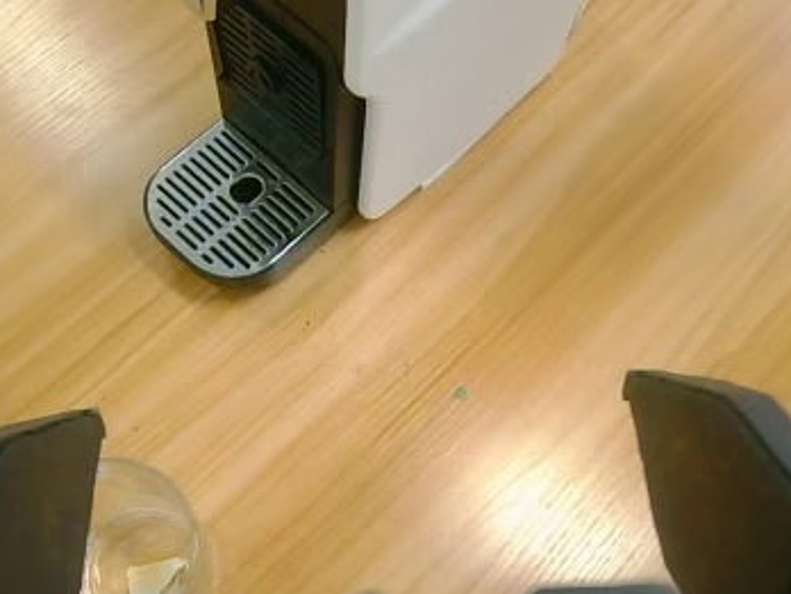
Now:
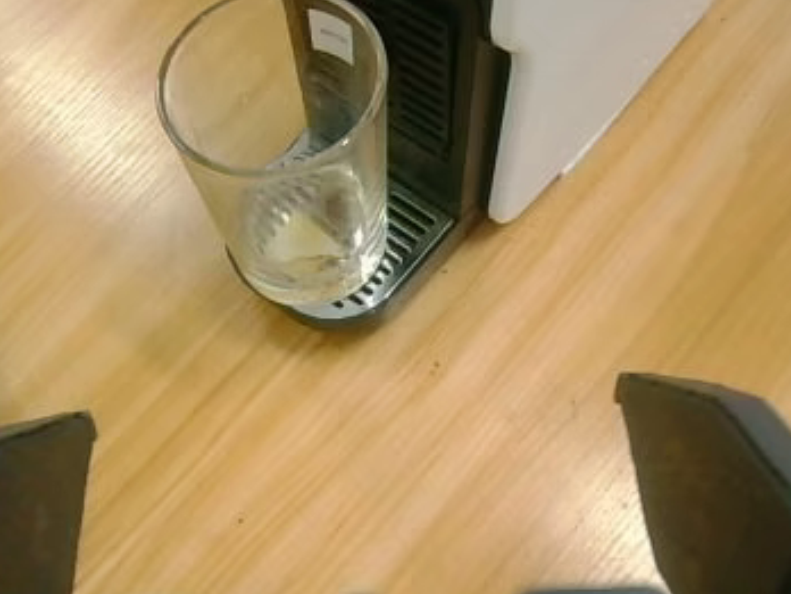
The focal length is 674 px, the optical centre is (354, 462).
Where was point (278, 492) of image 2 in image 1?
[169, 409]
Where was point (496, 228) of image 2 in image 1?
[366, 222]
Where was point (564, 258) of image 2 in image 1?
[416, 252]
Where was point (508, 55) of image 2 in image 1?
[362, 100]
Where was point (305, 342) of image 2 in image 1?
[204, 293]
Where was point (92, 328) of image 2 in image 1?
[23, 260]
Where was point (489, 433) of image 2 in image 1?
[341, 381]
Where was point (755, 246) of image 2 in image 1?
[557, 262]
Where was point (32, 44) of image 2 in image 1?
out of view
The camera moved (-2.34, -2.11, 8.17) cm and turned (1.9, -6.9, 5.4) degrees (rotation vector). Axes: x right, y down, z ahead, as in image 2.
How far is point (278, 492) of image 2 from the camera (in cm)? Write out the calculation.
In image 1: (169, 409)
Lens distortion: small
With the camera's turn undone = (169, 409) rotated by (-1.9, 6.9, -5.4) degrees = (251, 446)
Parallax in y = 446 − 492 = -46 px
Pixels from centre = 446 − 462 = -16 px
Depth = (focal length × move down − pixels from centre × move ahead) / parallax = (674 × (-2.11) − (-16) × 8.17) / (-46) = (-1422.14 − (-130.72)) / (-46) = -1291.42 / (-46) = 28.1 cm
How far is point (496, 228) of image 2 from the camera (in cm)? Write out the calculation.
In image 1: (366, 222)
Lens distortion: small
With the camera's turn undone = (366, 222) rotated by (-1.9, 6.9, -5.4) degrees = (425, 241)
Parallax in x = 425 − 496 = -71 px
Pixels from centre = 425 − 354 = 71 px
Depth = (focal length × move right − pixels from centre × move ahead) / parallax = (674 × (-2.34) − 71 × 8.17) / (-71) = (-1577.16 − 580.07) / (-71) = -2157.23 / (-71) = 30.4 cm
